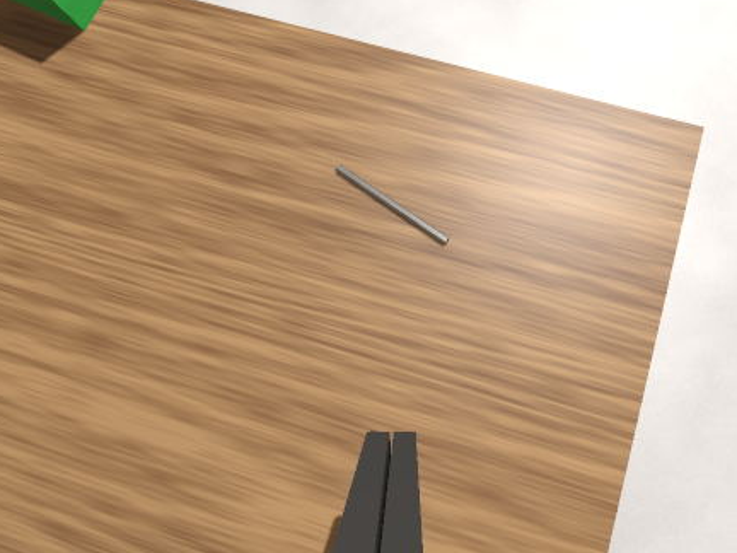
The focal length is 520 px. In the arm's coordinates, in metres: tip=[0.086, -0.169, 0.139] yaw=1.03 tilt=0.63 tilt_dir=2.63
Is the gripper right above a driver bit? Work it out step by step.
Driver bit: at (393, 203)
Spot straight below the gripper: (411, 425)
Gap right in the picture ≈ -0.008 m
Gap up in the picture ≈ 0.081 m
Picture right, in the arm's axes = (cos(yaw), sin(yaw)) = (cos(1.03), sin(1.03)) = (0.515, 0.857)
Picture up, in the arm's axes = (-sin(yaw), cos(yaw)) = (-0.857, 0.515)
Move = gap right × picture right + gap up × picture up = -0.008 × (0.515, 0.857) + 0.081 × (-0.857, 0.515) = (-0.074, 0.035) m
New position = tip + move = (0.086, -0.169) + (-0.074, 0.035) = (0.012, -0.134) m
Distance to move = √((-0.074)² + 0.035²) = 0.082 m
Lined up (within 0.02 m)? 0.082 ≥ 0.02, so no
